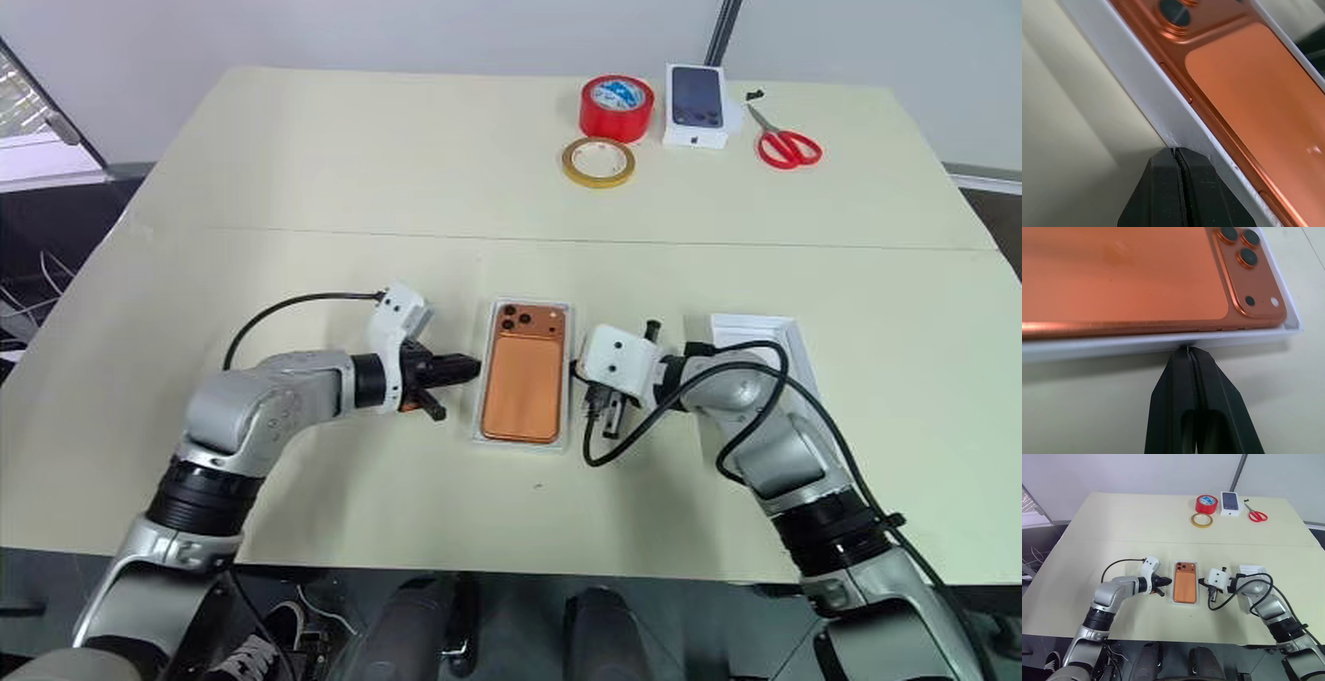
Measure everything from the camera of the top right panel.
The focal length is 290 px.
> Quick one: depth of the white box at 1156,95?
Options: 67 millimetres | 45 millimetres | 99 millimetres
99 millimetres
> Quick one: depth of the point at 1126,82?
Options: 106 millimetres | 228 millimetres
106 millimetres
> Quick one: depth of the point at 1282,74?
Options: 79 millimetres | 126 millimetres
126 millimetres
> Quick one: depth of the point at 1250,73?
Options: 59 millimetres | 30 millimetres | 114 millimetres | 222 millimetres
114 millimetres
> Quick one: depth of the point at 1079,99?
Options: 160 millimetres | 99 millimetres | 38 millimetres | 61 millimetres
99 millimetres
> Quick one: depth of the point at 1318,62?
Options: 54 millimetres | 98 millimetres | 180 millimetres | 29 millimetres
180 millimetres
